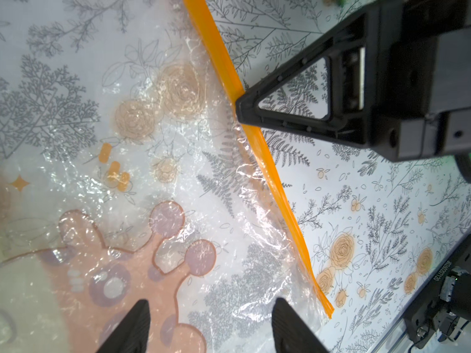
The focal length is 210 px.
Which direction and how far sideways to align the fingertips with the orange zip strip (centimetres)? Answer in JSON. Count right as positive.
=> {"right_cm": -0.5}
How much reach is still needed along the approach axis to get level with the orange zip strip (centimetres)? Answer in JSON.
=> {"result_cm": 13.3}
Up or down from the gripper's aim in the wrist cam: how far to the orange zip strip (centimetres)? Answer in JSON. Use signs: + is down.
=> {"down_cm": -12.2}
